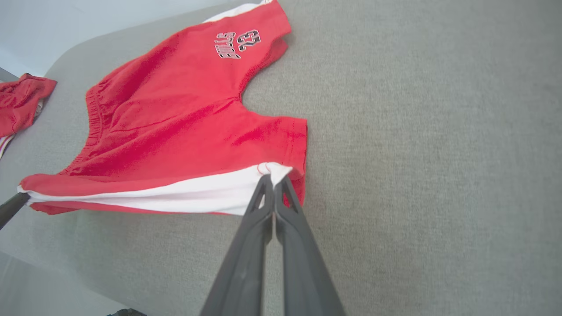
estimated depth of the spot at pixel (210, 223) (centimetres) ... 21.9
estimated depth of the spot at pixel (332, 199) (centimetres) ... 19.2
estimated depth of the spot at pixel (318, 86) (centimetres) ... 23.4
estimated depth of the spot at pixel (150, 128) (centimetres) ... 27.3
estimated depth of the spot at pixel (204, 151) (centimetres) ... 24.1
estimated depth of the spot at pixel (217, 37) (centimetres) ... 28.8
